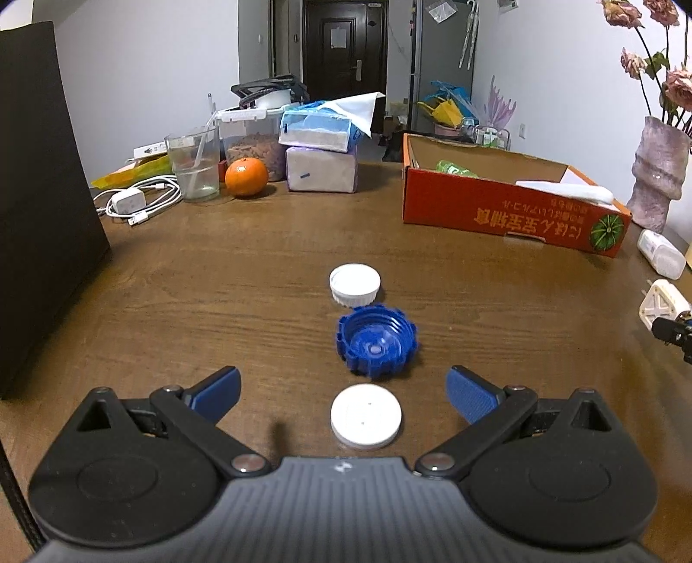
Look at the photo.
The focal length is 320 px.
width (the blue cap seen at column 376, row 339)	51mm.
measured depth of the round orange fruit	416mm.
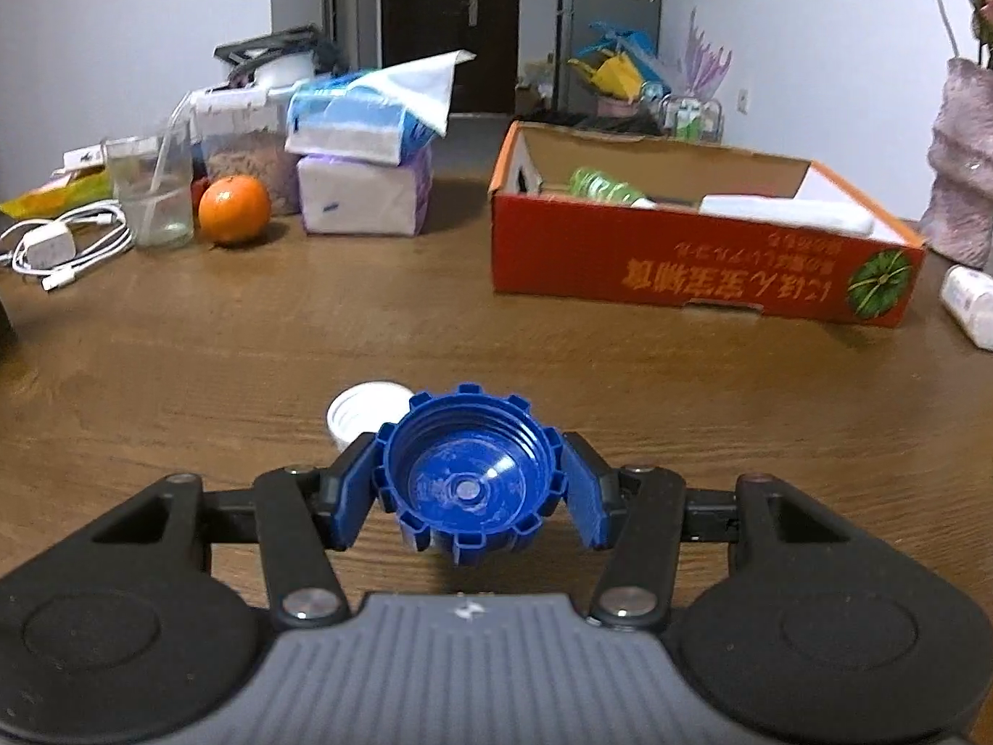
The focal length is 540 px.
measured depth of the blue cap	150mm.
